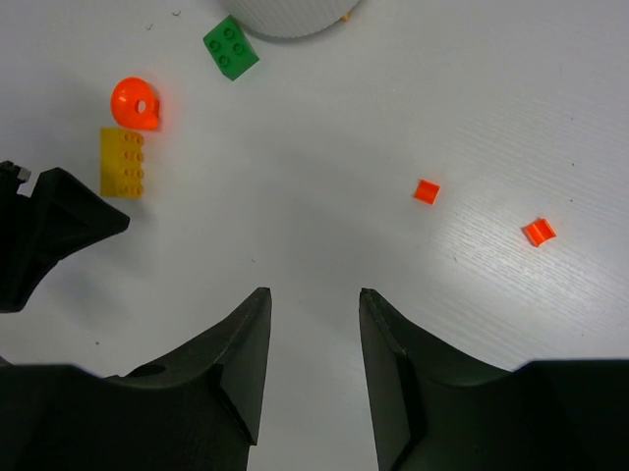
<question>Scanning the picture right to left like Arabic text, which would you reach first, the tiny orange-red block @ [538, 231] or the square green brick @ [232, 53]?</question>
<answer>The tiny orange-red block.</answer>
<question>From the camera's view, does putting your hand on the right side of the square green brick @ [232, 53] and pushing move the square green brick @ [232, 53] toward the tiny orange-red block @ [538, 231]?</question>
<answer>No.</answer>
